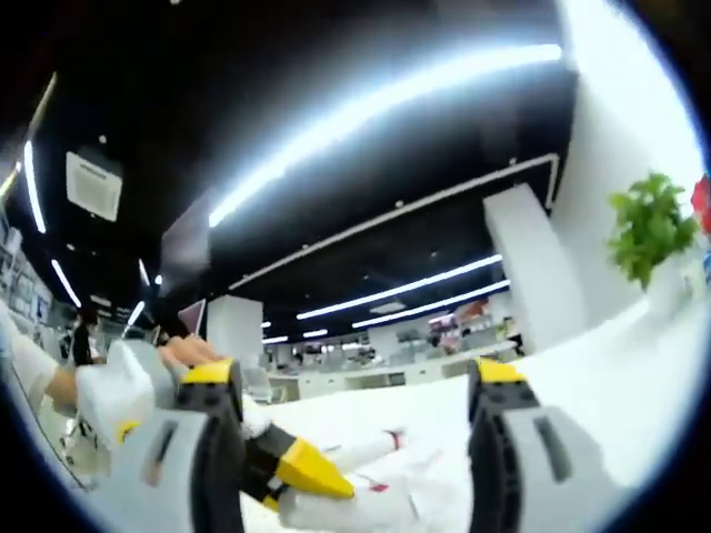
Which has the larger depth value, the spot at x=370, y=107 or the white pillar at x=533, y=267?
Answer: The white pillar at x=533, y=267 sits farther back.
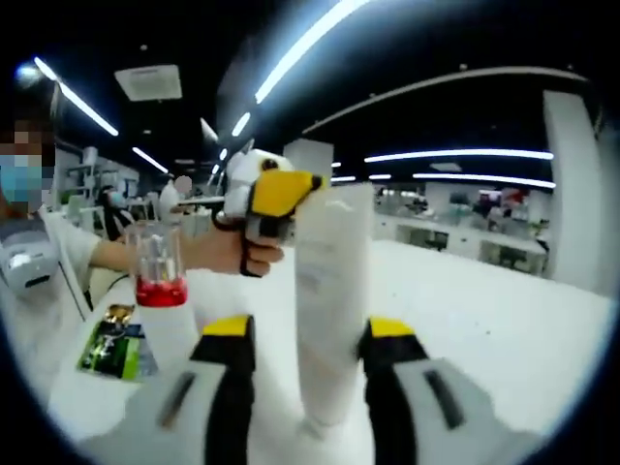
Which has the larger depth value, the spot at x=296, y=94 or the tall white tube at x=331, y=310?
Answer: The spot at x=296, y=94 sits farther back.
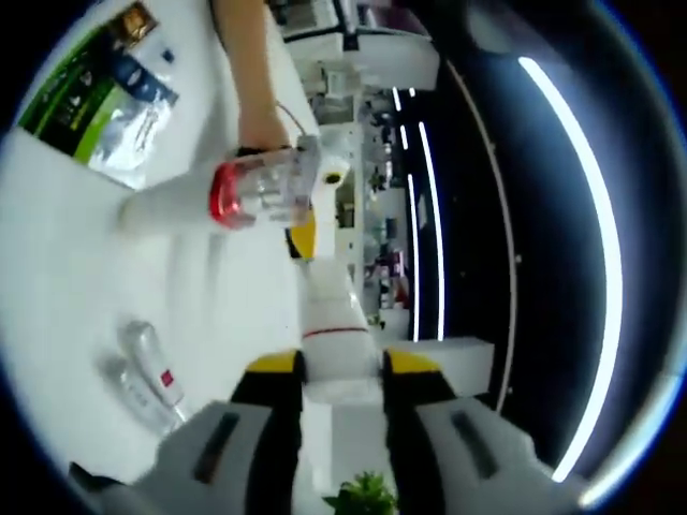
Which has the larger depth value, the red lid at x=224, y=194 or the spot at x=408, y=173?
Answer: The spot at x=408, y=173 sits farther back.
